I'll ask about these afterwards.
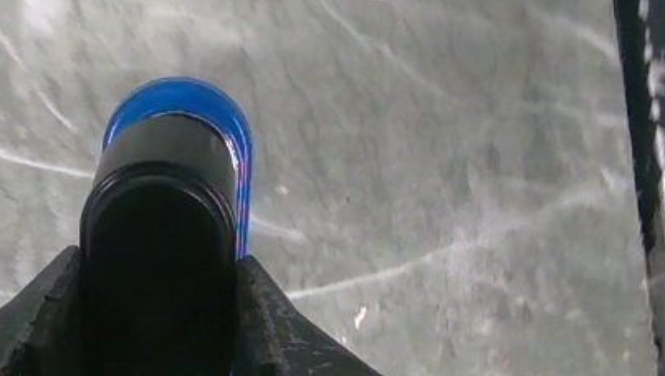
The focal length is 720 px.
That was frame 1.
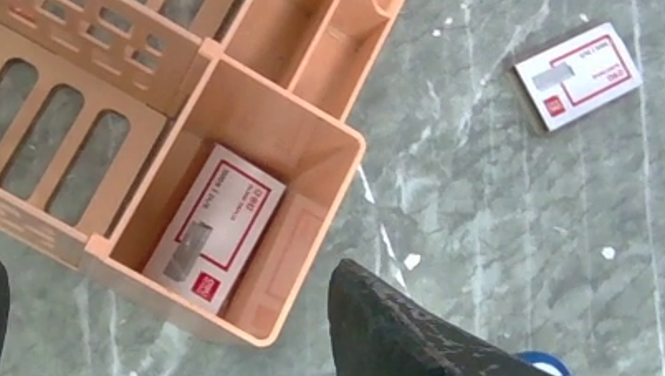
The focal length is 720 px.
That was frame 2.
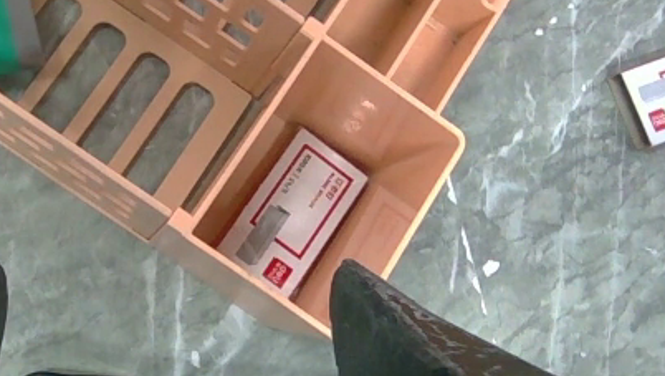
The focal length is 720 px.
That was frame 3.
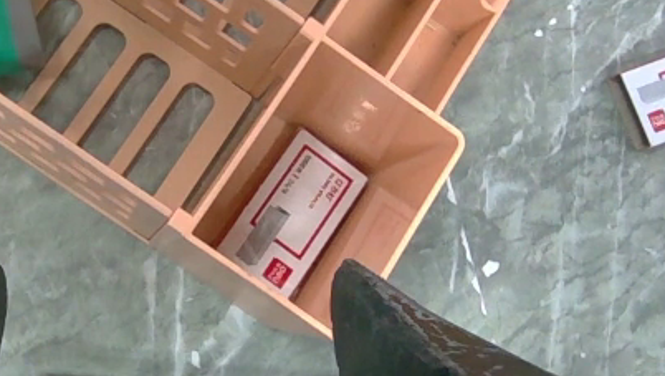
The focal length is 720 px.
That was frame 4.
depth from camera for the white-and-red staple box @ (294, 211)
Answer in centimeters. 30.9cm.
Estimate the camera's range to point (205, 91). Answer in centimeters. 31.8cm.
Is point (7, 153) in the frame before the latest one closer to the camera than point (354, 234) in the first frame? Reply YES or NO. NO.
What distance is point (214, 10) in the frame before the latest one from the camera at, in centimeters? 26.8cm.
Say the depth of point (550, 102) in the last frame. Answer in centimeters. 37.8cm.
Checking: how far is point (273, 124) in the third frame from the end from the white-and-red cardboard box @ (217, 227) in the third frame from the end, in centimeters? 5.7cm.
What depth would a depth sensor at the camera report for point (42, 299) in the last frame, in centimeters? 28.4cm.
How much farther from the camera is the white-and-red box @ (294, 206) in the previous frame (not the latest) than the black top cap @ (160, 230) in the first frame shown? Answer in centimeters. 18.2cm.
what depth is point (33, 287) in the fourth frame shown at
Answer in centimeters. 28.4cm.
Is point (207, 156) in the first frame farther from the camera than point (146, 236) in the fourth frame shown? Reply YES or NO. NO.
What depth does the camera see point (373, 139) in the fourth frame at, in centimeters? 29.5cm.
